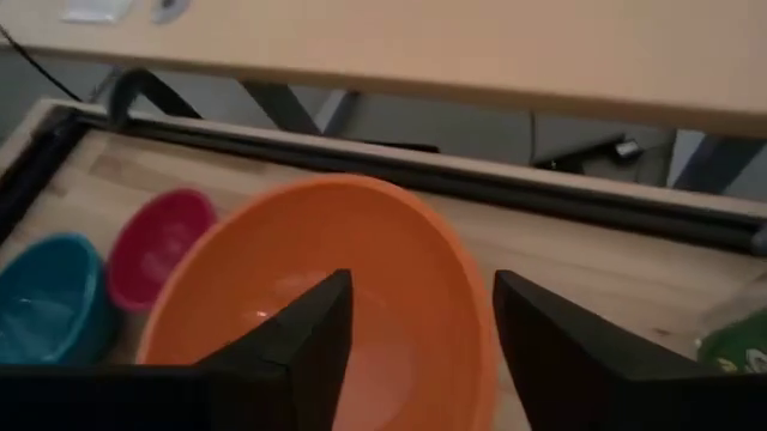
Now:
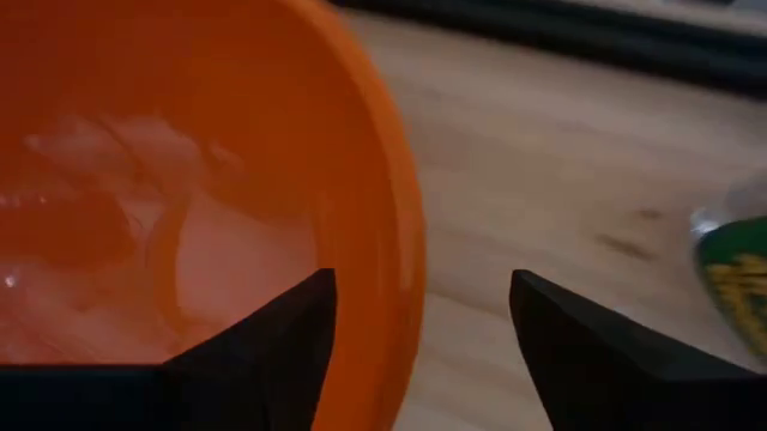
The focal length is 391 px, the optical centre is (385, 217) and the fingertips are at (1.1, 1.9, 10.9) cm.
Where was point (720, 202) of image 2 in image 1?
[704, 322]
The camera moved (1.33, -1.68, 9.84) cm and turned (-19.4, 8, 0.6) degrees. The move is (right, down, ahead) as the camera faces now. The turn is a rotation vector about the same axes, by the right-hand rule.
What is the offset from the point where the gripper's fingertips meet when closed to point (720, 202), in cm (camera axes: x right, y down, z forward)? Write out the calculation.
In image 1: (704, 322)
Lens distortion: small
Corrected for the turn = (704, 322) rotated by (19.4, -8, -0.6) degrees = (615, 181)
Parallax in x = 615 - 720 = -105 px
Pixels from centre = 615 - 385 = 230 px
Depth = (focal length * move right - pixels from centre * move ahead) / parallax = (391 * 1.33 - 230 * 9.84) / (-105) = (520.03 - 2263.2) / (-105) = -1743.17 / (-105) = 16.6 cm
Right of the camera ~ 14.5 cm
Down from the camera ~ -0.6 cm
Offset = (right, down, depth) - fingertips = (14.5, -0.6, 16.6) - (1.1, 1.9, 10.9) = (13.4, -2.5, 5.7) cm
Between the fingers? no
